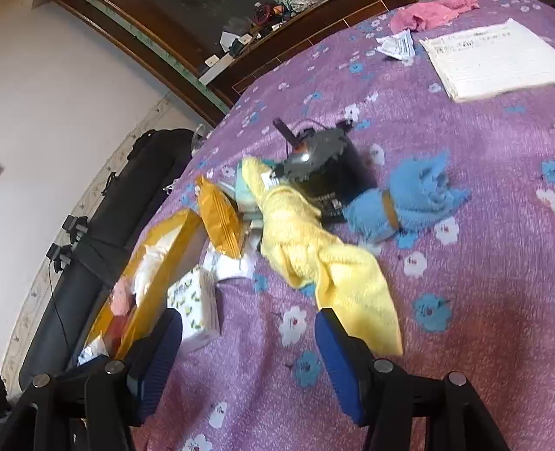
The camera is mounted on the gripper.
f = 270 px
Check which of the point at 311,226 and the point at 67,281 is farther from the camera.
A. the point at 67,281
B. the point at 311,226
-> A. the point at 67,281
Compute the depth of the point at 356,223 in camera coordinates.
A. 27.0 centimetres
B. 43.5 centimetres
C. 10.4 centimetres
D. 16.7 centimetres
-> D. 16.7 centimetres
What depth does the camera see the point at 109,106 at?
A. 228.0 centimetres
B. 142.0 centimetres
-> B. 142.0 centimetres
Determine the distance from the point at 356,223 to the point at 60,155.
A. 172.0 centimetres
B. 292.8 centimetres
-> A. 172.0 centimetres
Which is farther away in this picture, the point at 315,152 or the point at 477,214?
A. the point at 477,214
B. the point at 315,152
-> B. the point at 315,152
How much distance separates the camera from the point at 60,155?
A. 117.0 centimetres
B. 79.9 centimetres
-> A. 117.0 centimetres
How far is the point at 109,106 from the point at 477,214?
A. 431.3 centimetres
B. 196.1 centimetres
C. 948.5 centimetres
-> B. 196.1 centimetres
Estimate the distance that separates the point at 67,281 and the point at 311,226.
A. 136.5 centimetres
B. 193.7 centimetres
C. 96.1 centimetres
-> A. 136.5 centimetres
